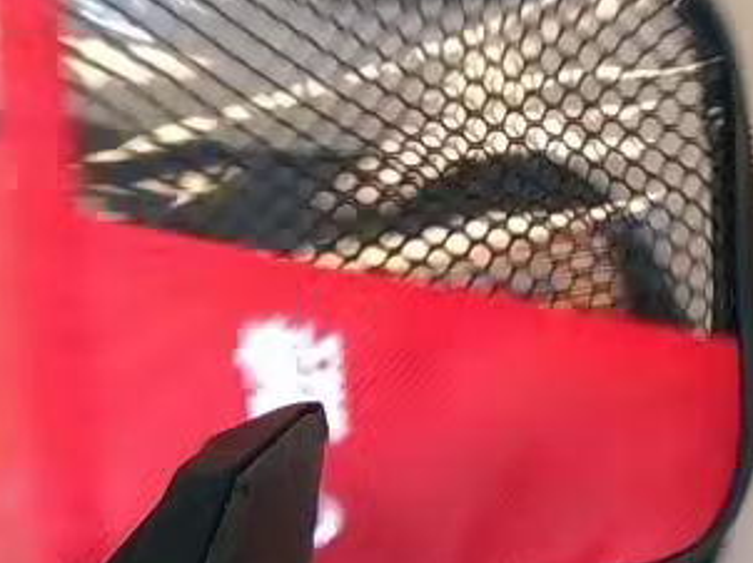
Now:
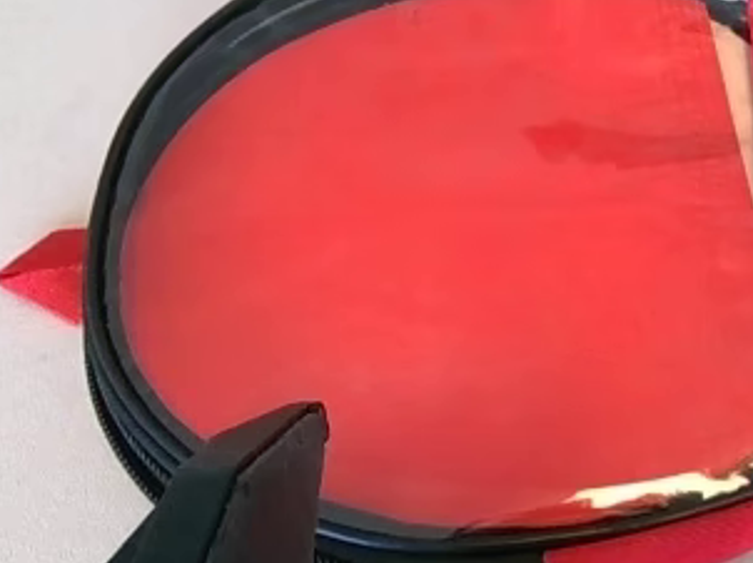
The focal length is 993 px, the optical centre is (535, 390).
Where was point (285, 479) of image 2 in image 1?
on the gripper
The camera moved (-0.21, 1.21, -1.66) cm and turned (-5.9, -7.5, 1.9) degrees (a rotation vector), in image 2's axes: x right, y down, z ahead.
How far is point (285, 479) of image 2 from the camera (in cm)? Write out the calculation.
Same point in image 1: it moves with the camera, so can't triangulate
Depth by eye: about 11.2 cm
